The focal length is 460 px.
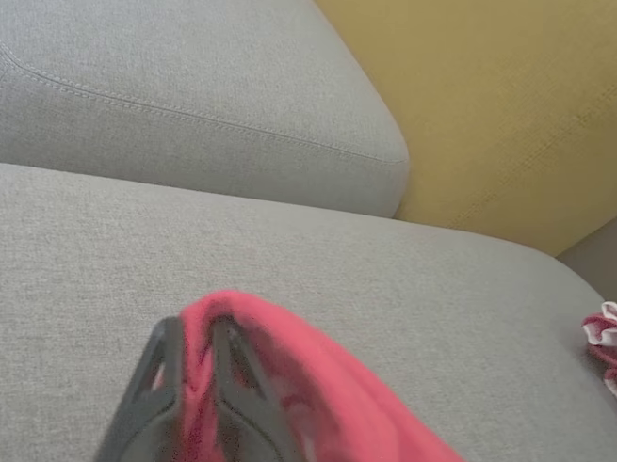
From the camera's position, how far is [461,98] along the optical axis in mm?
704

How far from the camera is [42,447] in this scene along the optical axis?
0.472 ft

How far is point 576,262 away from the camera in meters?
0.865

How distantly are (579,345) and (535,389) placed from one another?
0.124 m

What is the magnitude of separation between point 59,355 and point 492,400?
270mm

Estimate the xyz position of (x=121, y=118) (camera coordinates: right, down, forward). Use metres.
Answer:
(-0.173, -0.108, 0.421)

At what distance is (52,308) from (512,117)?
0.612 metres

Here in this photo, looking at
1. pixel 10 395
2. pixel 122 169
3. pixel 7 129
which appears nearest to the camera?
pixel 10 395

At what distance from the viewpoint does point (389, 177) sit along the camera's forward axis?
0.659m

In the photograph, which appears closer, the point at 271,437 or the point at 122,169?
the point at 271,437

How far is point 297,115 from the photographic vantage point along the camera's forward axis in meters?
0.554

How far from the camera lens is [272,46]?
607 millimetres

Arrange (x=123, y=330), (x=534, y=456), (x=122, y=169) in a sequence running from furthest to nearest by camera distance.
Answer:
(x=122, y=169) → (x=534, y=456) → (x=123, y=330)

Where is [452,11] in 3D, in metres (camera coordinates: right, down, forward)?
(0.193, -0.304, 0.740)

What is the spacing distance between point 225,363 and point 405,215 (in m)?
0.685

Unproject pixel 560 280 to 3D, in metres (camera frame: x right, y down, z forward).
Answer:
(0.274, 0.059, 0.580)

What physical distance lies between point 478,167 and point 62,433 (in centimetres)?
63.1

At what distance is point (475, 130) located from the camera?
0.683m

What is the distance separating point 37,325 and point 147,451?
147mm

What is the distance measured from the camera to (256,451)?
6.6 cm

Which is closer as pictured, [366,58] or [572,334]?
[572,334]

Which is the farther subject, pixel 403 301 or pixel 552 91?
pixel 552 91

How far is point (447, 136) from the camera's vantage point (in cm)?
71.1
